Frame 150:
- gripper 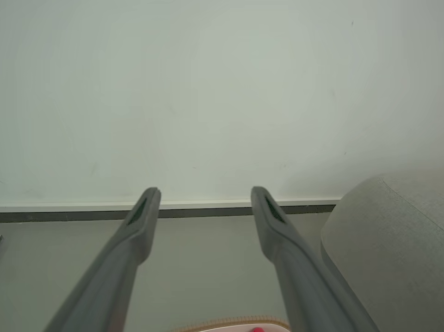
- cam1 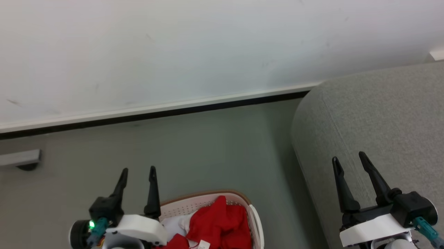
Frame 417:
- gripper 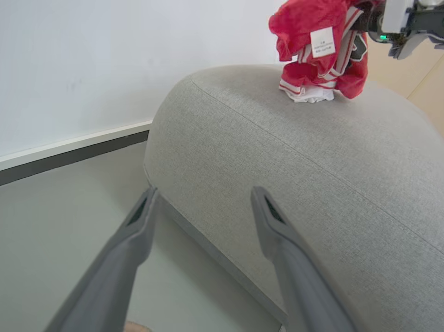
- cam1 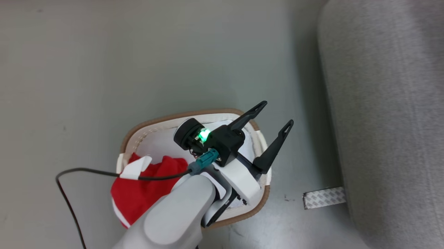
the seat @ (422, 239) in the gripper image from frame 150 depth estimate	39cm.
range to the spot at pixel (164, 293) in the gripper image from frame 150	51cm.
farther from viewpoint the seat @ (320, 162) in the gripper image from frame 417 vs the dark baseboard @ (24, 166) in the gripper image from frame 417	The dark baseboard.
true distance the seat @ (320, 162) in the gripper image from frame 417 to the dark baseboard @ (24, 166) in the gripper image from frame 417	54cm.
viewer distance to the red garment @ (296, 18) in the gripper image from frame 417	29cm.
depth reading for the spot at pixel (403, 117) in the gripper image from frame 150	71cm.
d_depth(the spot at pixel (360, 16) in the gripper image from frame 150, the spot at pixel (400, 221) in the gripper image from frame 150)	8cm.
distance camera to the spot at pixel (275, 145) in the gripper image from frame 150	65cm.
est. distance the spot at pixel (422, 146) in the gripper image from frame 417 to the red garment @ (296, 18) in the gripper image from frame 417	29cm.
